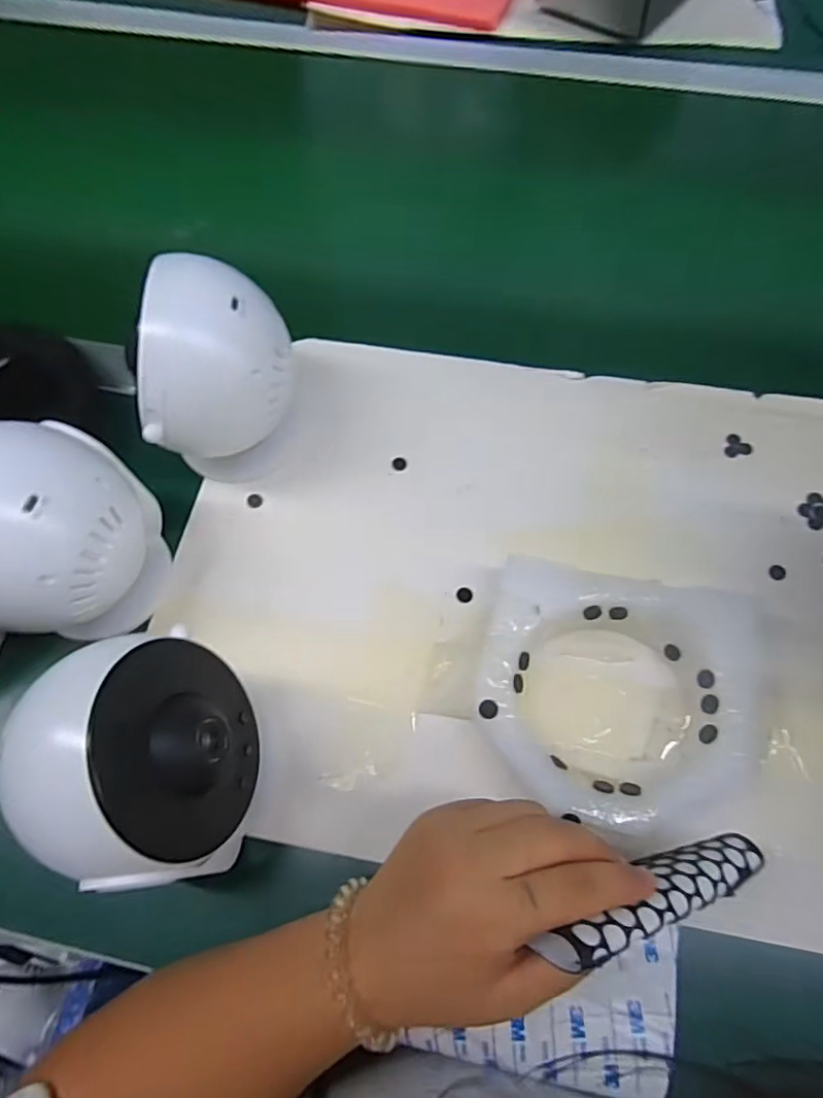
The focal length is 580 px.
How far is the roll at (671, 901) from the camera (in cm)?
23.4
